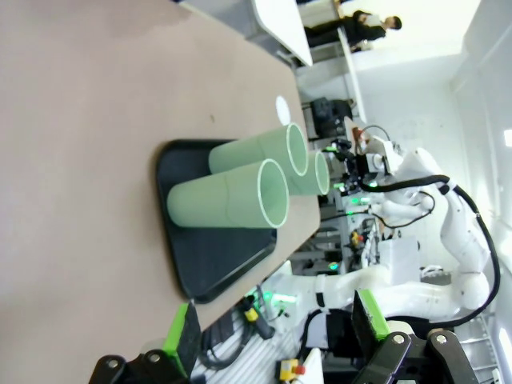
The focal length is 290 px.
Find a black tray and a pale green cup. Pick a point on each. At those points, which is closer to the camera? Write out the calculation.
Black tray: at (212, 258), depth ≈ 49.1 cm
Pale green cup: at (246, 196), depth ≈ 33.3 cm
Comparison: 33.3 < 49.1
Closer to the camera: pale green cup
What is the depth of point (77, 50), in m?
0.287
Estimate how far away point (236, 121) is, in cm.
61.8
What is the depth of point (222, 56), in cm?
59.2
